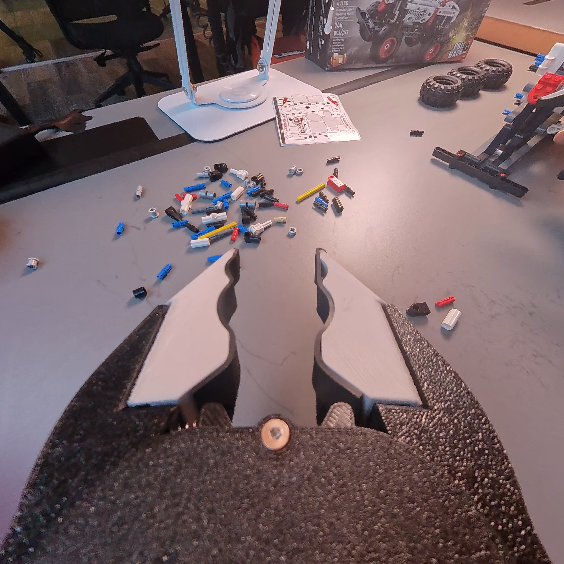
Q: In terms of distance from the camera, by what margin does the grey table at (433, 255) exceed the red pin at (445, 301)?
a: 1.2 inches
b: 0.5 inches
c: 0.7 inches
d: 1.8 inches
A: a
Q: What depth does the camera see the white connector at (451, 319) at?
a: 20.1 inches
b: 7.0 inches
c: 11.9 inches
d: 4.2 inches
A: b
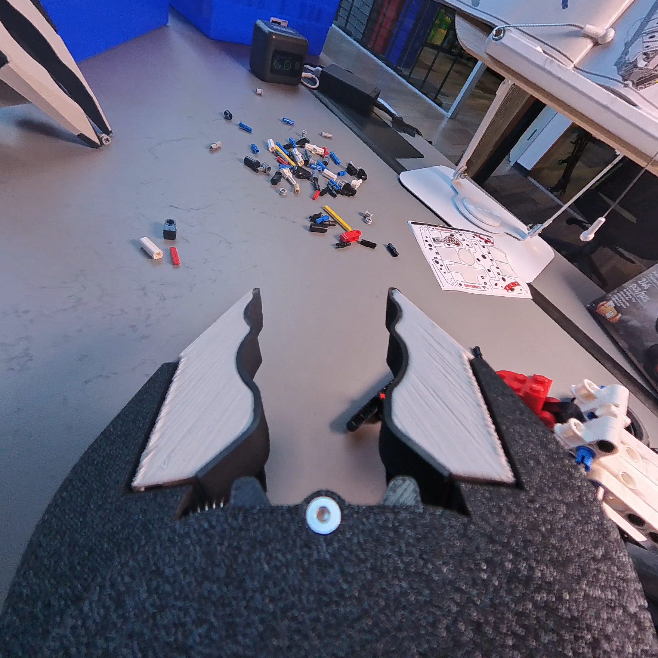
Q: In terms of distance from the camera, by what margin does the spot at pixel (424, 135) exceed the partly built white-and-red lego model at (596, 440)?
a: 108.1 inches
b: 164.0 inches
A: a
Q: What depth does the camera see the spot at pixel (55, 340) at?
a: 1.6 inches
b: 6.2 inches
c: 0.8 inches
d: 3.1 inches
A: b
